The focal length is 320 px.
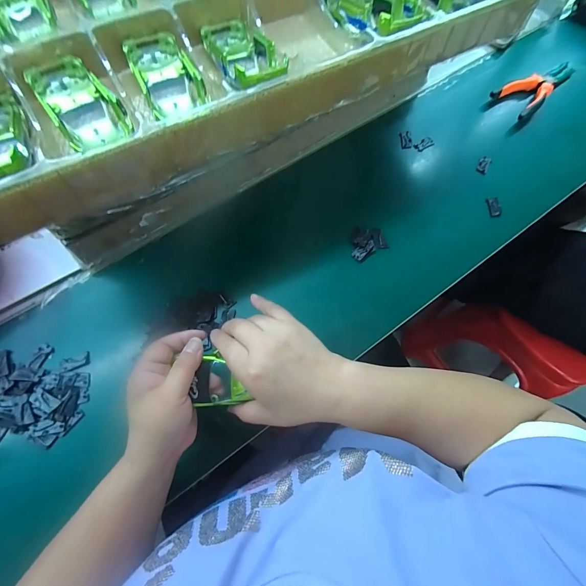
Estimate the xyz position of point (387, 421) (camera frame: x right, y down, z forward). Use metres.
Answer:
(0.086, 0.117, 0.286)

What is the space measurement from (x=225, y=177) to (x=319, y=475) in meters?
0.389

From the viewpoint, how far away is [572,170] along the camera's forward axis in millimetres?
528

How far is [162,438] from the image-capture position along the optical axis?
0.284 meters

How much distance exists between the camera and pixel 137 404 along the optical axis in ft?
0.939

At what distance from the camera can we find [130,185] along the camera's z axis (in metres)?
0.282

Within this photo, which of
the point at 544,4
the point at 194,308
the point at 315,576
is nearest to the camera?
the point at 315,576

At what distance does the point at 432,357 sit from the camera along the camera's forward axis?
3.315ft

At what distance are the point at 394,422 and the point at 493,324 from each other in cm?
69.7

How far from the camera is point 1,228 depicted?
0.834ft

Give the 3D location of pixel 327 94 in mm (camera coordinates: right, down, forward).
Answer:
(34, -201, 320)

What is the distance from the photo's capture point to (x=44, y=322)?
409mm

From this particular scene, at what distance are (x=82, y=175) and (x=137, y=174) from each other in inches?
1.63

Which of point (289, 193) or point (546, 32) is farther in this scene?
point (546, 32)

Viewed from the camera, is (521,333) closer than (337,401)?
No

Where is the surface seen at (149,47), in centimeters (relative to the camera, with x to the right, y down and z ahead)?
(-15.0, -25.5, 32.8)

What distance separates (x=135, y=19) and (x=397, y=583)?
50.2cm

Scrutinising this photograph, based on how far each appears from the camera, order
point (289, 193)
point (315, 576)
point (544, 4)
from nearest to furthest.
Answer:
point (315, 576) → point (289, 193) → point (544, 4)

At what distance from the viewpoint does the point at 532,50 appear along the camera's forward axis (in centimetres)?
66.9

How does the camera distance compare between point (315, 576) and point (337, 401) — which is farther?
point (337, 401)

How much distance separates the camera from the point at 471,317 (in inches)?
35.26

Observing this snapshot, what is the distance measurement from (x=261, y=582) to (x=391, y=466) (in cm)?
12.2

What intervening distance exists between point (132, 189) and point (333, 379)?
0.824 feet
